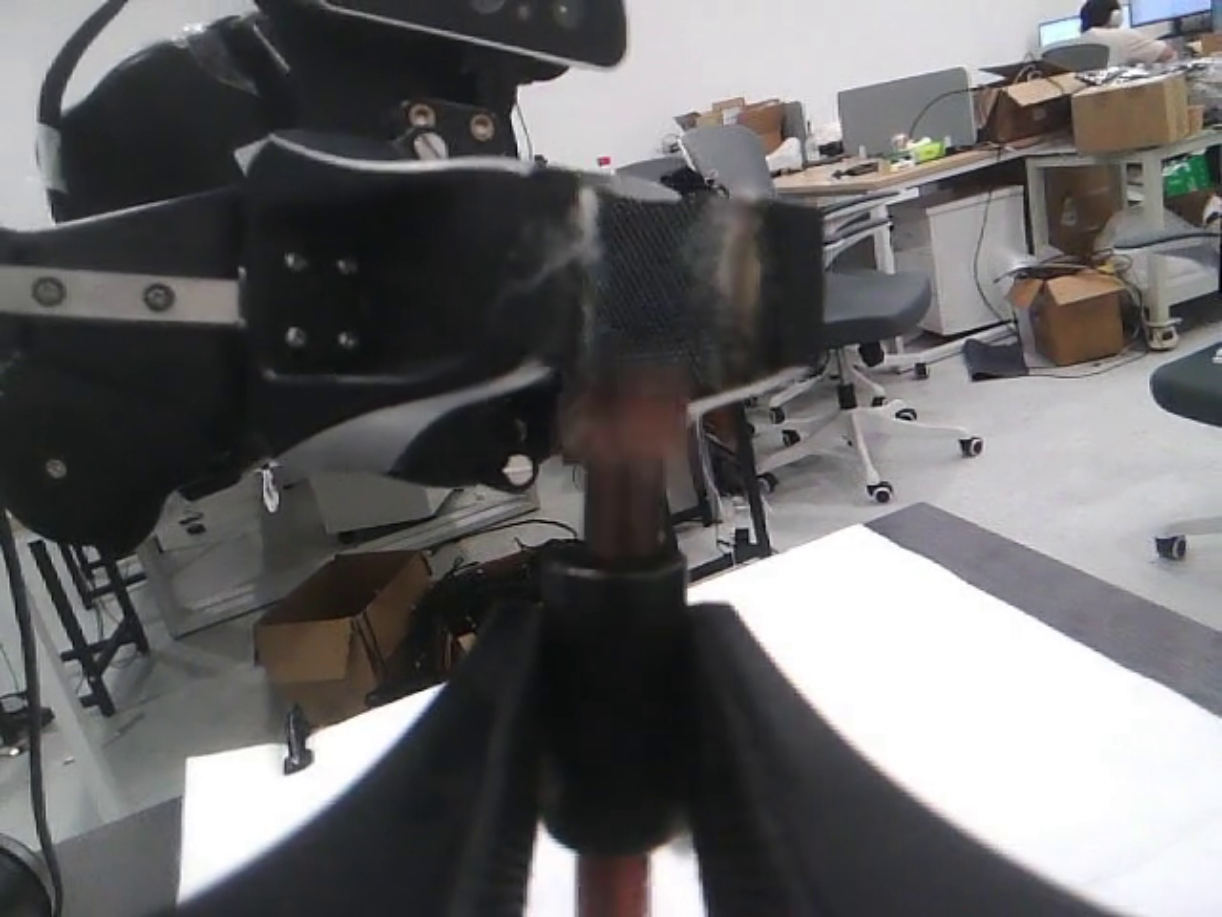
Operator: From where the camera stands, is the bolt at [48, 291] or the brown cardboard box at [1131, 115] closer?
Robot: the bolt
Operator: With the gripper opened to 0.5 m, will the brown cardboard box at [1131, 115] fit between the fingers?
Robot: yes
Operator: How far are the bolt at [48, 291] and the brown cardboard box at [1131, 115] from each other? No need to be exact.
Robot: 357 cm
